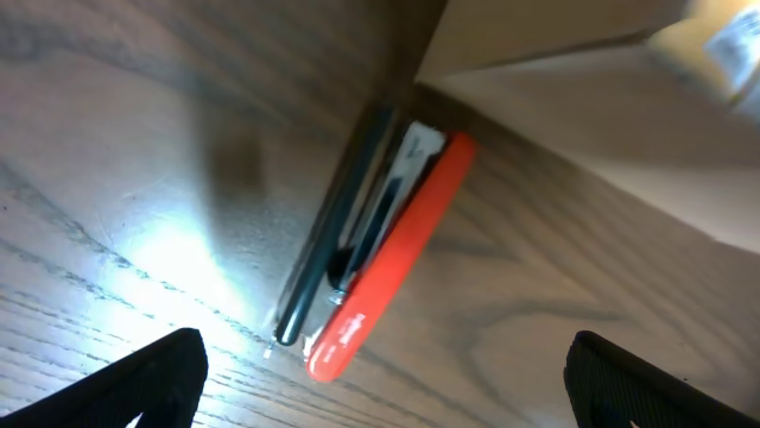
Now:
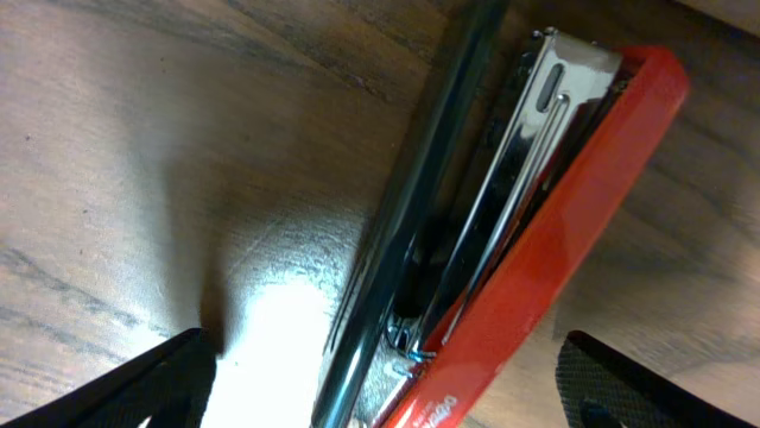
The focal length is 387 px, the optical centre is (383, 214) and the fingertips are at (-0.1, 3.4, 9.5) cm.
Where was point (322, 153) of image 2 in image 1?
[290, 171]
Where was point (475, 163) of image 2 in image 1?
[378, 185]
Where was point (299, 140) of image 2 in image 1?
[277, 163]
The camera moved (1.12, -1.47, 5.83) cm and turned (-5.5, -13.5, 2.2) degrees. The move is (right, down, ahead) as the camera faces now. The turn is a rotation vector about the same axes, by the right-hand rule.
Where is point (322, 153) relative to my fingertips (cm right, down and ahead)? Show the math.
In image 1: (290, 171)
Lens distortion: small
Corrected for the turn = (290, 171) rotated by (5.5, 13.5, -2.2) degrees = (380, 136)
Parallax in x = 380 − 322 = 58 px
Pixels from centre = 380 − 383 = -3 px
Depth = (focal length × move right − pixels from centre × move ahead) / parallax = (387 × 1.12 − (-3) × 5.83) / 58 = (433.44 − (-17.49)) / 58 = 450.93 / 58 = 7.8 cm
Right of the camera = (x − centre x) × depth / focal length = (322 − 383) × 7.8 / 387 = -1.2 cm
Down from the camera = (y − centre y) × depth / focal length = (153 − 214) × 7.8 / 387 = -1.2 cm
Offset = (right, down, depth) − fingertips = (-1.2, -1.2, 7.8) − (-0.1, 3.4, 9.5) = (-1.1, -4.6, -1.7) cm
Would closing now pinch that exact spot? no
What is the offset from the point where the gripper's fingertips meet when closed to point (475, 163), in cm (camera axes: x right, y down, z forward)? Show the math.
In image 1: (378, 185)
Lens distortion: small
Corrected for the turn = (378, 185) rotated by (5.5, 13.5, -2.2) degrees = (469, 144)
Parallax in y = 144 − 163 = -19 px
Pixels from centre = 144 − 214 = -70 px
Depth = (focal length × move down − pixels from centre × move ahead) / parallax = (387 × (-1.47) − (-70) × 5.83) / (-19) = (-568.89 − (-408.1)) / (-19) = -160.79 / (-19) = 8.5 cm
Right of the camera = (x − centre x) × depth / focal length = (475 − 383) × 8.5 / 387 = 2.0 cm
Down from the camera = (y − centre y) × depth / focal length = (163 − 214) × 8.5 / 387 = -1.1 cm
Offset = (right, down, depth) − fingertips = (2.0, -1.1, 8.5) − (-0.1, 3.4, 9.5) = (2.1, -4.5, -1.0) cm
Would closing now pinch that exact spot? no
